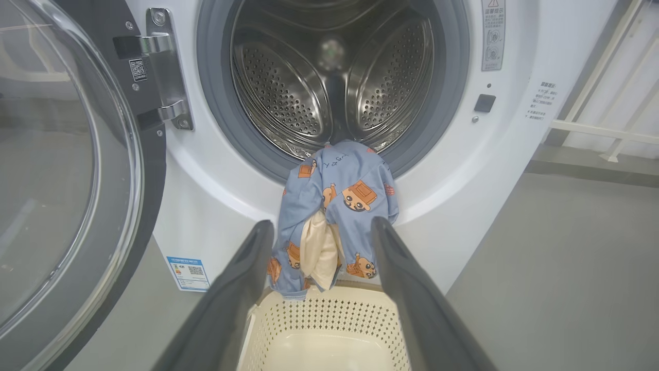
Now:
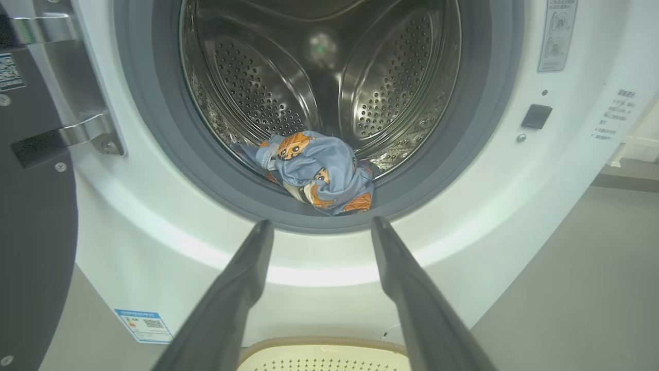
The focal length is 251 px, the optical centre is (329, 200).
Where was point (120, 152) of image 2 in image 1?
[190, 128]
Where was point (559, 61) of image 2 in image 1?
[497, 63]
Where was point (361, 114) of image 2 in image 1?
[365, 108]
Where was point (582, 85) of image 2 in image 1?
[515, 79]
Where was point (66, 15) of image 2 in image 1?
[167, 34]
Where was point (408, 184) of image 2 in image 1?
[394, 156]
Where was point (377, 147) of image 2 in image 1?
[378, 136]
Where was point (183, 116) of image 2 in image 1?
[233, 103]
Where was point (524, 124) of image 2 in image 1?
[476, 109]
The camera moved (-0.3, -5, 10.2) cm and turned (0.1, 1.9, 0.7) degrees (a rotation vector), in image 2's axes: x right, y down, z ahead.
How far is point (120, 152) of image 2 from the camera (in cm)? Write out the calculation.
Match in image 1: (190, 128)
Lens distortion: too large to triangulate
Depth by eye: about 23.4 cm
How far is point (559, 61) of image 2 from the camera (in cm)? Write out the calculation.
Match in image 1: (497, 63)
Lens distortion: too large to triangulate
Depth by eye: about 20.2 cm
